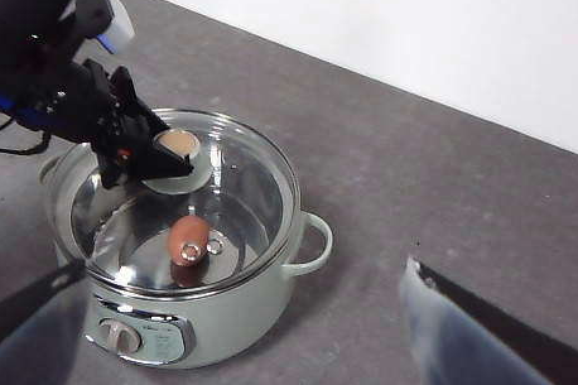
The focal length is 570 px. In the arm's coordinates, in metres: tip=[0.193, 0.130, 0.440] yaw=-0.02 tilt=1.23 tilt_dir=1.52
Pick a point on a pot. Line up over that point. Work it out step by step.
Pot: at (213, 330)
Spot straight below the gripper: below the picture
Offset right in the picture ≈ 0.000 m
Offset up in the picture ≈ 0.201 m
Picture right, in the arm's axes = (cos(yaw), sin(yaw)) = (cos(-0.02), sin(-0.02)) = (1.000, -0.020)
Picture up, in the arm's axes = (-sin(yaw), cos(yaw)) = (0.020, 1.000)
Move = offset right × picture right + offset up × picture up = 0.000 × (1.000, -0.020) + 0.201 × (0.020, 1.000) = (0.004, 0.201) m
New position = tip + move = (0.193, 0.130) + (0.004, 0.201) = (0.197, 0.331) m
Distance to move = √(0.004² + 0.201²) = 0.201 m
Lined up before the move (within 0.02 m)? 0.201 ≥ 0.02, so no
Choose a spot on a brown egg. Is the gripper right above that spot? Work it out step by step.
Brown egg: at (189, 237)
Spot straight below the gripper: below the picture
Offset right in the picture ≈ -0.029 m
Offset up in the picture ≈ 0.295 m
Picture right, in the arm's axes = (cos(yaw), sin(yaw)) = (cos(-0.02), sin(-0.02)) = (1.000, -0.020)
Picture up, in the arm's axes = (-sin(yaw), cos(yaw)) = (0.020, 1.000)
Move = offset right × picture right + offset up × picture up = -0.029 × (1.000, -0.020) + 0.295 × (0.020, 1.000) = (-0.023, 0.296) m
New position = tip + move = (0.193, 0.130) + (-0.023, 0.296) = (0.170, 0.426) m
Distance to move = √((-0.023)² + 0.296²) = 0.297 m
Lined up (within 0.02 m)? 0.297 ≥ 0.02, so no
